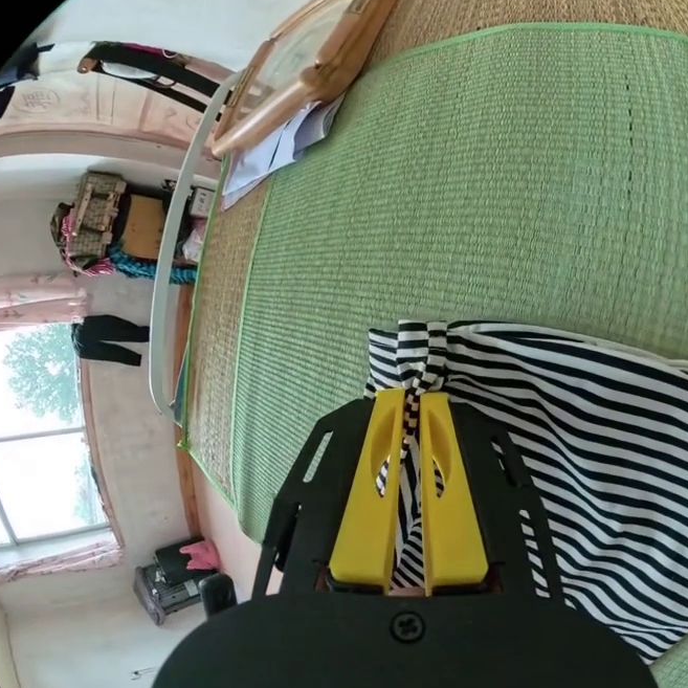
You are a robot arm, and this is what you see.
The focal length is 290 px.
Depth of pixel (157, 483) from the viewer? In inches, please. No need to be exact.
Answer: 102 in
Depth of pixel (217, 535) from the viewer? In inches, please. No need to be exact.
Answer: 100 in
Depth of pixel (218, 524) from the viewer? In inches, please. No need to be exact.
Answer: 98 in
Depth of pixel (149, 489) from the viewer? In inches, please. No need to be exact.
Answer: 100 in
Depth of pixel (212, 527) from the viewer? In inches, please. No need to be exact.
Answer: 103 in
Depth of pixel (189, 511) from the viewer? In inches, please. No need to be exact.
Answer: 110 in
